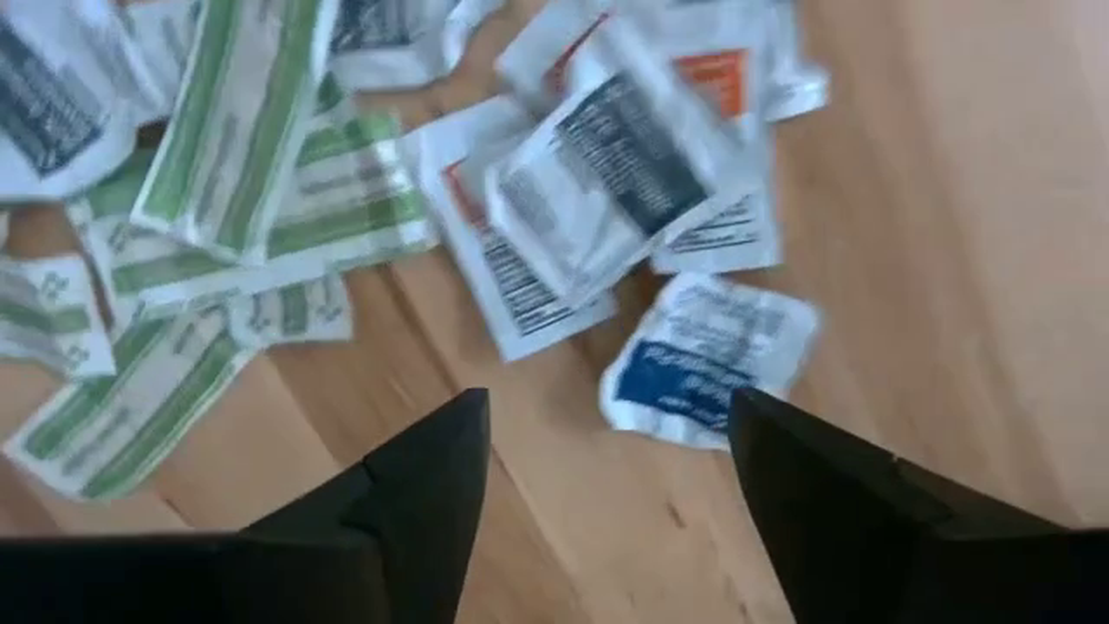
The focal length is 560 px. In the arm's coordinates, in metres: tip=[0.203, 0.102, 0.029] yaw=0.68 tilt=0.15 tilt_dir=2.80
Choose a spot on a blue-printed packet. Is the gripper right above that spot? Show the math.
Blue-printed packet: pixel (711, 354)
Where the gripper would land: (618, 347)
Gap right in the picture: about 0.025 m
Gap up in the picture: about -0.002 m
Picture right, in the arm's axes = (cos(yaw), sin(yaw)) = (cos(0.68), sin(0.68)) = (0.778, 0.629)
Picture up, in the arm's axes = (-sin(yaw), cos(yaw)) = (-0.629, 0.778)
Move = gap right * picture right + gap up * picture up = 0.025 * (0.778, 0.629) + (-0.002) * (-0.629, 0.778) = (0.021, 0.014) m
Target = tip + move = (0.203, 0.102) + (0.021, 0.014) = (0.224, 0.116) m
Distance to move = sqrt(0.021^2 + 0.014^2) = 0.025 m
Lined up (within 0.02 m)? 0.025 >= 0.02, so no
